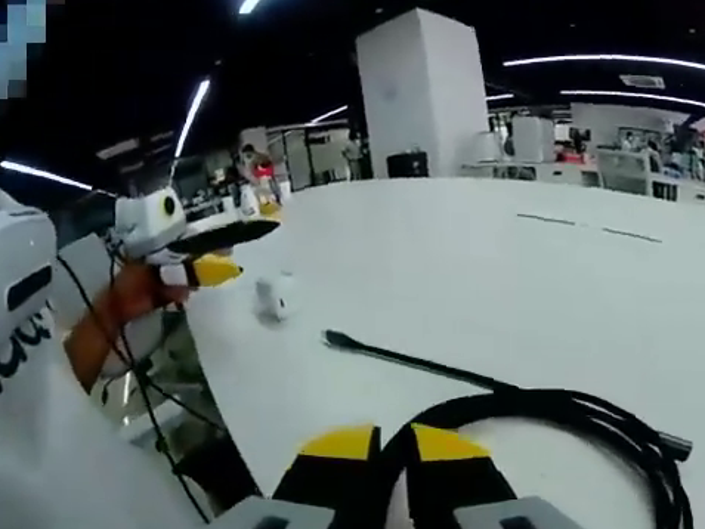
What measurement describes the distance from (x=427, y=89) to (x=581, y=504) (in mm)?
3334

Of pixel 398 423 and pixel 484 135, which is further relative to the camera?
pixel 484 135

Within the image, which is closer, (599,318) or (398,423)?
(398,423)

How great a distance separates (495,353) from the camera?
0.635ft

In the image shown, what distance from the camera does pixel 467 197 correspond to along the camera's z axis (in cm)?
82.0

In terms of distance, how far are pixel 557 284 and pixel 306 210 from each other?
35.47 inches

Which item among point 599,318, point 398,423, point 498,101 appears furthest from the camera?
point 498,101

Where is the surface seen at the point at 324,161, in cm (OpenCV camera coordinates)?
(-69.4, -240.6, 702.2)

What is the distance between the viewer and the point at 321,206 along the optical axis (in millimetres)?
1092

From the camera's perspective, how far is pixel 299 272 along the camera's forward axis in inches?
17.46

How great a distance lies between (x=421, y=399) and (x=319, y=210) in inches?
35.29

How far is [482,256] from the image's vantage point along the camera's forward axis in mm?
373

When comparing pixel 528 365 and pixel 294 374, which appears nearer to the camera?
pixel 528 365

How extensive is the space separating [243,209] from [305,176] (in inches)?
252.03

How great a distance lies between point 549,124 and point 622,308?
8.739 ft

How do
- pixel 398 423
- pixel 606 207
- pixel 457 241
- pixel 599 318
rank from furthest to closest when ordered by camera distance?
pixel 606 207 > pixel 457 241 > pixel 599 318 > pixel 398 423

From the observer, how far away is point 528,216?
537mm

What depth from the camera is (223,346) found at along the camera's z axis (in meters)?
0.275

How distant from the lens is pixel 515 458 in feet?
0.373

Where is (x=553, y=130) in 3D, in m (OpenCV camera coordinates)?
(1.697, -1.231, 2.131)

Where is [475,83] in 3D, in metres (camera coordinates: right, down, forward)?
(1.356, -2.189, 3.031)

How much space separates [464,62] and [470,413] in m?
3.858

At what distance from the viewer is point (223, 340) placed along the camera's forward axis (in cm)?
28.6
